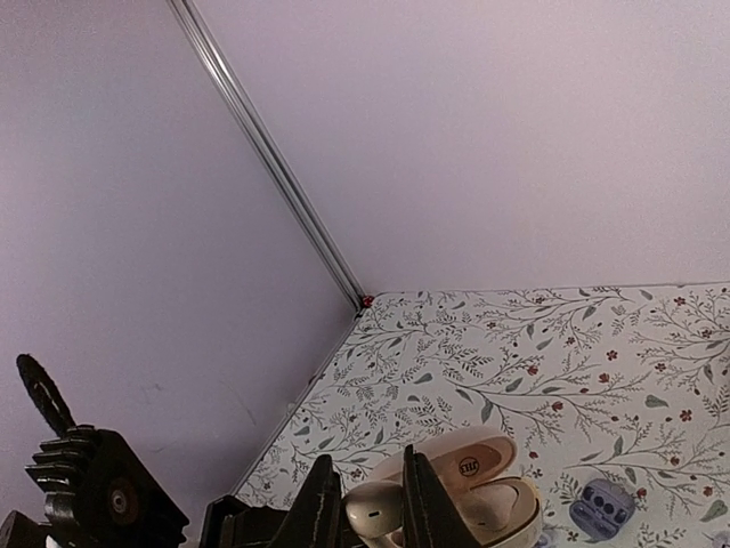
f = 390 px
Need depth of the surface at column 237, row 139 from the camera. (Unit: mm)
686
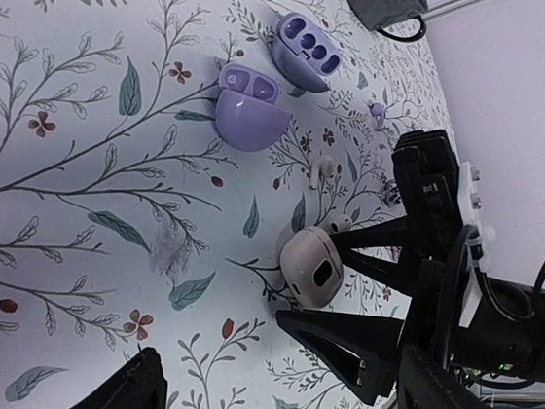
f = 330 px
Need depth of the surface at column 409, row 331 from the camera. (Unit: mm)
140
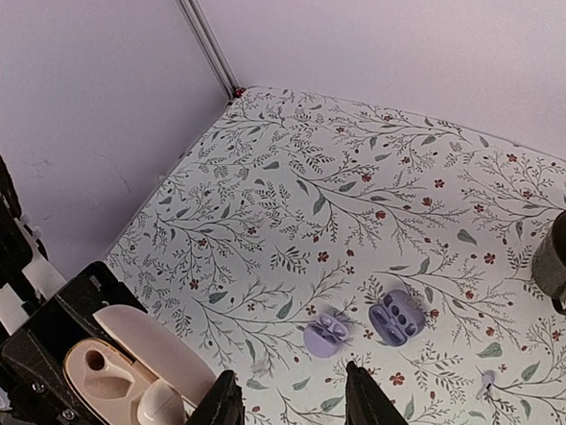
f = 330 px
Need depth of the surface at column 520, row 350 from the camera. (Unit: mm)
299
